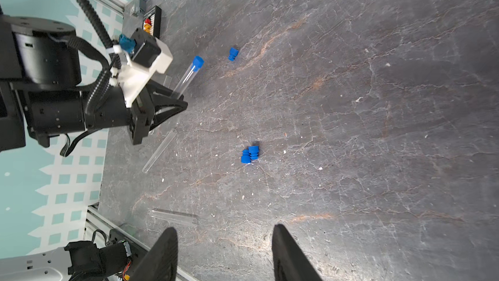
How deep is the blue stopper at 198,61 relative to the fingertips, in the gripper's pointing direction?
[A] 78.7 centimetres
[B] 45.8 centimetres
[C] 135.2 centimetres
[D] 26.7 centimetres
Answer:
[D] 26.7 centimetres
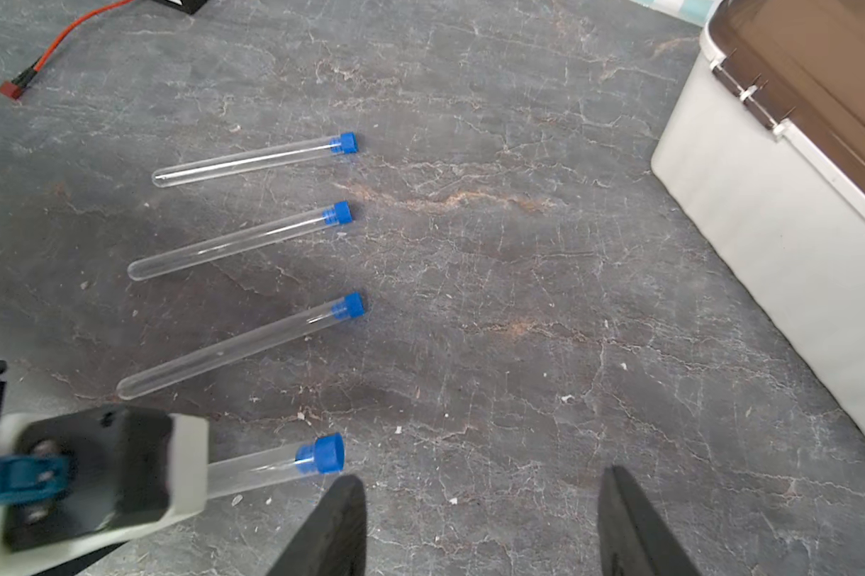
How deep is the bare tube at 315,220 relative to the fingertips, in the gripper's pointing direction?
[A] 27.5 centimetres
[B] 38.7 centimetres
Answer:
[A] 27.5 centimetres
